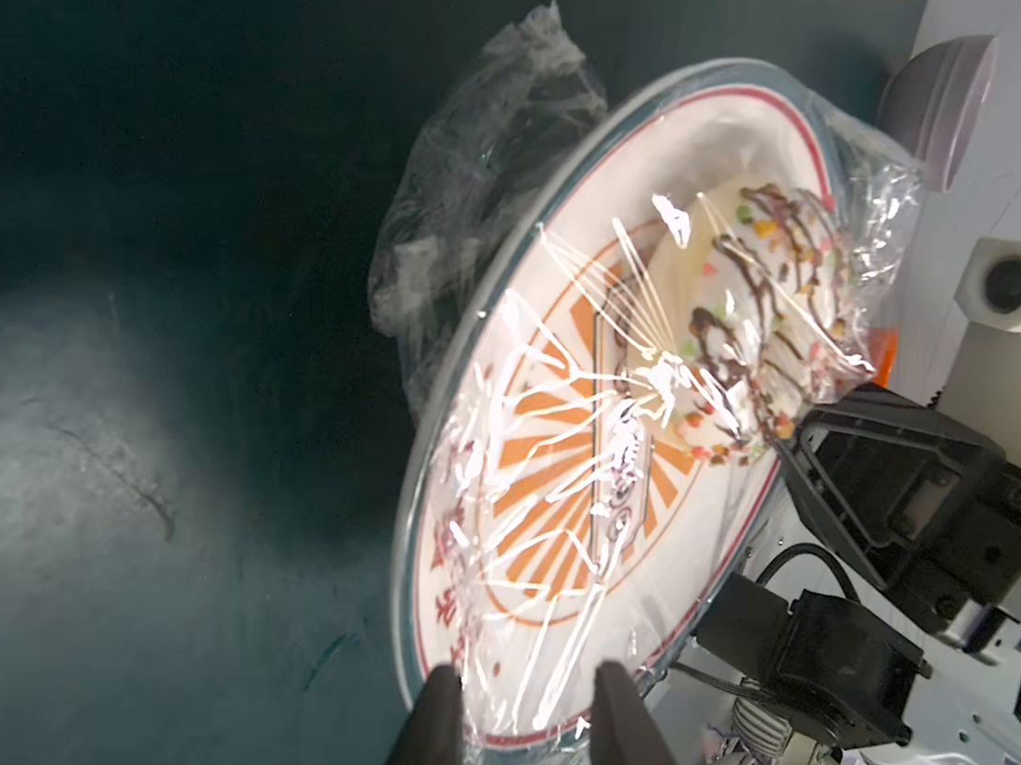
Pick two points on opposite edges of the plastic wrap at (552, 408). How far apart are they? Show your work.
Real size ≈ 13.7 cm
Edges: (395, 632), (787, 75)
Apparent size = √((787 − 395)² + (632 − 75)²) = 681 px
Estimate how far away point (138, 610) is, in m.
0.141
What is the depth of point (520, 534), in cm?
13.4
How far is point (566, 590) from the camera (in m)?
0.153
